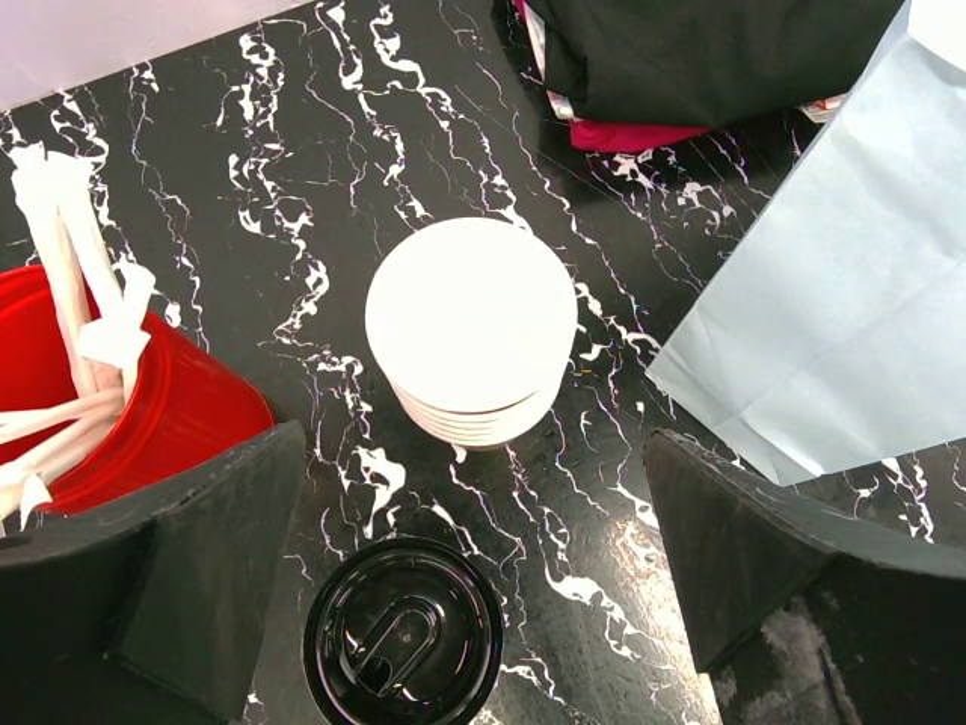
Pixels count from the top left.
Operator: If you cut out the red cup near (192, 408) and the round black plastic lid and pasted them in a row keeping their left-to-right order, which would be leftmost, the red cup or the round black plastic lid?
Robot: the red cup
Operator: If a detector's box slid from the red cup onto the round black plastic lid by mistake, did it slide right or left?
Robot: right
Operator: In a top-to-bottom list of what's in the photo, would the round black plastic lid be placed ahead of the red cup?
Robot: no
